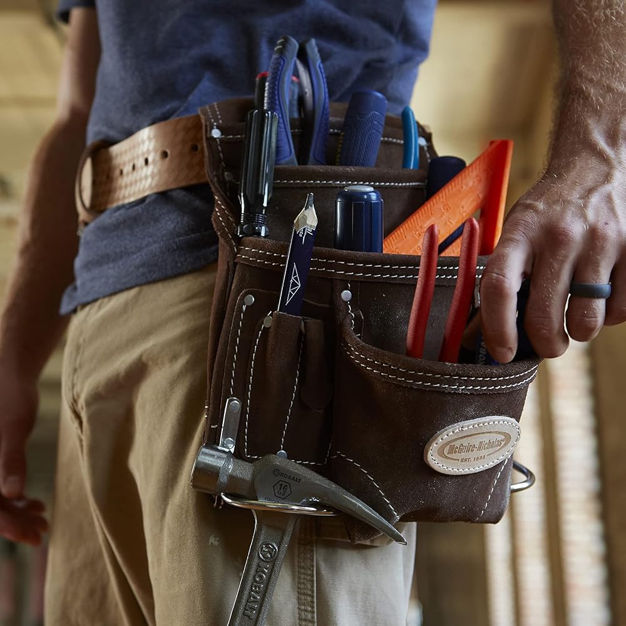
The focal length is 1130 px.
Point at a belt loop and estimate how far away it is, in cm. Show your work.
Location: (86, 184)
Opposite edges: (81, 231), (92, 141)
Apparent size = sqrt((92 - 81)^2 + (231 - 141)^2) = 91 px
Real size: about 6.8 cm
Depth = focal length * real size / apparent size = 1130 * 6.8 / 91 = 84.4 cm
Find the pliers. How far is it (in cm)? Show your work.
Location: (457, 297)
Opposite edges: (420, 357), (471, 217)
Apparent size = sqrt((471 - 420)^2 + (357 - 217)^2) = 149 px
Real size: about 8.4 cm
Depth = focal length * real size / apparent size = 1130 * 8.4 / 149 = 63.7 cm
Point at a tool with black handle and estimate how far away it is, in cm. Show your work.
Location: (256, 171)
Opposite edges: (251, 235), (263, 110)
Apparent size = sqrt((263 - 251)^2 + (235 - 110)^2) = 126 px
Real size: about 7.6 cm
Depth = focal length * real size / apparent size = 1130 * 7.6 / 126 = 68.2 cm
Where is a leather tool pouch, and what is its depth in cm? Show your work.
Location: (350, 346)
Opposite edges: (206, 108), (454, 518)
Apparent size = sqrt((454 - 206)^2 + (518 - 108)^2) = 479 px
Real size: about 28.2 cm
Depth = focal length * real size / apparent size = 1130 * 28.2 / 479 = 66.5 cm
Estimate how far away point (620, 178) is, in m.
0.619
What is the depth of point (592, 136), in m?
0.635
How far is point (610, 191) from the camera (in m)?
0.611
